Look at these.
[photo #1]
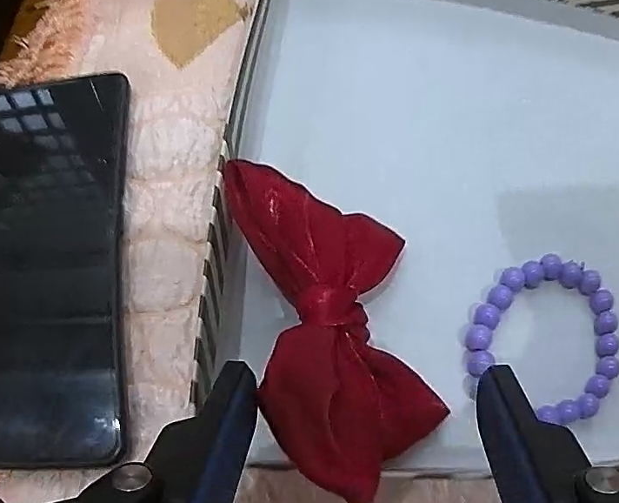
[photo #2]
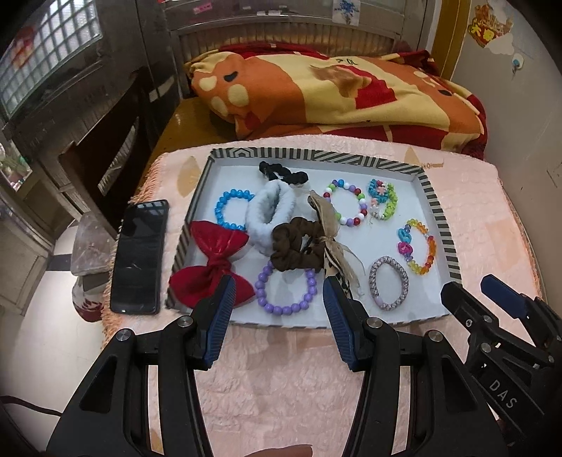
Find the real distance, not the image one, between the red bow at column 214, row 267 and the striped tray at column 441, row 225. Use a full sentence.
The striped tray at column 441, row 225 lies at a distance from the red bow at column 214, row 267 of about 29.4 cm.

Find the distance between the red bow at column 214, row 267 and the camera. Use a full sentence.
Looking through the camera, the red bow at column 214, row 267 is about 21.5 cm away.

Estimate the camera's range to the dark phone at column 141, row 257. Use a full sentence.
In this image, the depth of the dark phone at column 141, row 257 is roughly 23.3 cm.

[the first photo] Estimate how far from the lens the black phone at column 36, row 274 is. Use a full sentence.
The black phone at column 36, row 274 has a depth from the camera of 18.1 cm.

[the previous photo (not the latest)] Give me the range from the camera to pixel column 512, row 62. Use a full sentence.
Looking through the camera, pixel column 512, row 62 is about 23.6 cm away.

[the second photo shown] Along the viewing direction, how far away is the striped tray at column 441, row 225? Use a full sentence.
The z-distance from the camera to the striped tray at column 441, row 225 is 23.7 cm.

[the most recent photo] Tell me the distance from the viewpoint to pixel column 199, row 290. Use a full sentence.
In camera coordinates, pixel column 199, row 290 has a depth of 18.4 cm.

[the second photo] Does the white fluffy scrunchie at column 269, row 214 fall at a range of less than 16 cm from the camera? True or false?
false

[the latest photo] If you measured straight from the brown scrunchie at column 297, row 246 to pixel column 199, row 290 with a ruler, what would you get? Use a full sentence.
The 3D distance between the brown scrunchie at column 297, row 246 and pixel column 199, row 290 comes to 10.2 cm.

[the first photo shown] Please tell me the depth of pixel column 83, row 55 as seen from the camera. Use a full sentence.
Measured from the camera, pixel column 83, row 55 is 22.3 cm away.

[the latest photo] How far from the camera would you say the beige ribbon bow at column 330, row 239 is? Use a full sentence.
Seen from the camera, the beige ribbon bow at column 330, row 239 lies at a depth of 22.0 cm.

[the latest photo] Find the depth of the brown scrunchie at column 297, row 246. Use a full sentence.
The z-distance from the camera to the brown scrunchie at column 297, row 246 is 21.0 cm.

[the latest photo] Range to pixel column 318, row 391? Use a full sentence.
Pixel column 318, row 391 lies at roughly 16.9 cm from the camera.

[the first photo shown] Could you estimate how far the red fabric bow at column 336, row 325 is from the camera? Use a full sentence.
From the look of it, the red fabric bow at column 336, row 325 is 15.7 cm from the camera.

